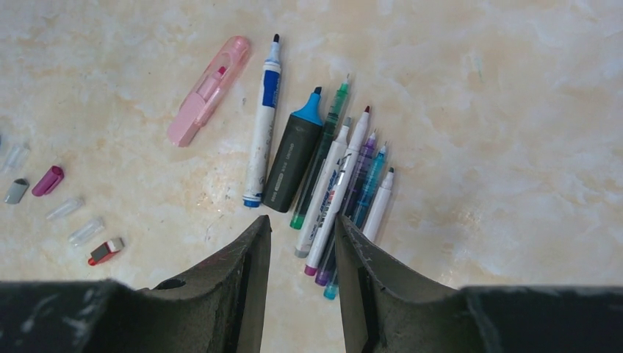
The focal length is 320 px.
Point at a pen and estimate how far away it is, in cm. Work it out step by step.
Position in the image: (269, 87)
Endpoints: (250, 207), (278, 35)
Apparent span = √((278 - 250)² + (207 - 35)²) = 174 px
Physical span ≈ 13.9 cm
Distance from the camera = focal length × physical span / apparent span = 320 × 13.9 / 174 = 25.6 cm
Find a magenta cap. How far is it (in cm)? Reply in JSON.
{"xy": [55, 176], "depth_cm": 33.1}
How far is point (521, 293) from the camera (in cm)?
3.4
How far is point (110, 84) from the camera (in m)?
0.318
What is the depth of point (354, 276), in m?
0.088
